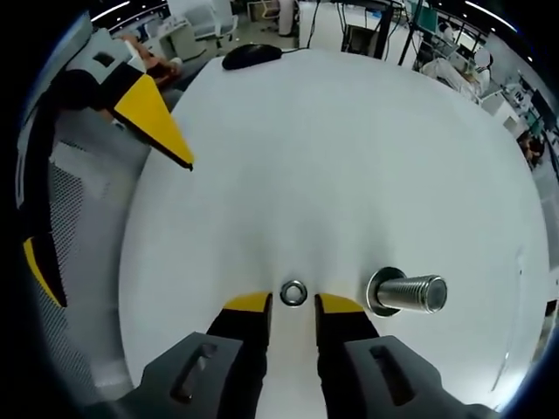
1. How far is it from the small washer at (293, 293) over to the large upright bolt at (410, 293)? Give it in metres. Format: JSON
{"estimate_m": 0.078}
